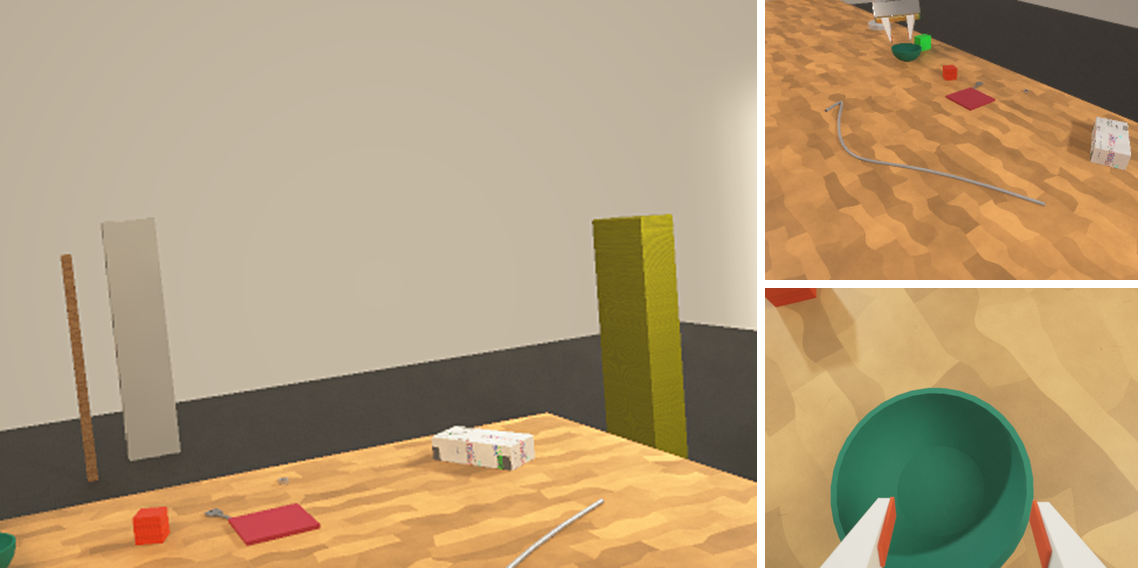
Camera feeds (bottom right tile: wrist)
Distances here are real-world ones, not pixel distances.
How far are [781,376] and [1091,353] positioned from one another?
20.5 centimetres

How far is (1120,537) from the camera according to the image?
0.521ft

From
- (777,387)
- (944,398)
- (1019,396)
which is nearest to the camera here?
(944,398)

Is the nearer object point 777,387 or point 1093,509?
point 1093,509

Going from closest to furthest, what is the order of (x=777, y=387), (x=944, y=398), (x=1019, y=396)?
1. (x=944, y=398)
2. (x=1019, y=396)
3. (x=777, y=387)

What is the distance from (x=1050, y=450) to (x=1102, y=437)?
0.030 metres

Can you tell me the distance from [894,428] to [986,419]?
5.1 cm

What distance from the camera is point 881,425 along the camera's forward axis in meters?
0.163

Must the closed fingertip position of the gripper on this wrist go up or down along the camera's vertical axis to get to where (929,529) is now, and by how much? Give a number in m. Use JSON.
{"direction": "down", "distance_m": 0.024}

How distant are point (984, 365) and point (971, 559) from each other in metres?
0.115

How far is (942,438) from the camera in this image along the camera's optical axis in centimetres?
17.8

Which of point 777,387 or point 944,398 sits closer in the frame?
point 944,398

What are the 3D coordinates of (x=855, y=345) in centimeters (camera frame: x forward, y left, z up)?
(21.2, 6.6, 5.7)

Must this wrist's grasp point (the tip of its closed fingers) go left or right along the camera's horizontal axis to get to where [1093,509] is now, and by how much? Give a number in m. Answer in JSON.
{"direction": "right", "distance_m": 0.071}

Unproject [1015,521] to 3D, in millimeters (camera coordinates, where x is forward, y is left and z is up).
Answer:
(140, -29, -43)

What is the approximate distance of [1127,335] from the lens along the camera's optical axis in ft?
0.624

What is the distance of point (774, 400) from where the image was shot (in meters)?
0.208

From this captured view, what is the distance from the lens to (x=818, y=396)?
8.05 inches

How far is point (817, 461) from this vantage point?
19.1cm

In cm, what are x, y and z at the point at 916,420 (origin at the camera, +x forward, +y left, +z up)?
(17.1, 2.0, 0.4)

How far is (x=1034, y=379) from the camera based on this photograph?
0.189 m

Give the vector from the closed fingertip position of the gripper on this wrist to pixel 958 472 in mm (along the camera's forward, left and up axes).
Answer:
(55, 1, 6)

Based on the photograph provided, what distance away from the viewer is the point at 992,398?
0.189m

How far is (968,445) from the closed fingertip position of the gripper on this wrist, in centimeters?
5.9

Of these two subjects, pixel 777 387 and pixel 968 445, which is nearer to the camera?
pixel 968 445

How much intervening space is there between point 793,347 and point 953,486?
6.00 inches
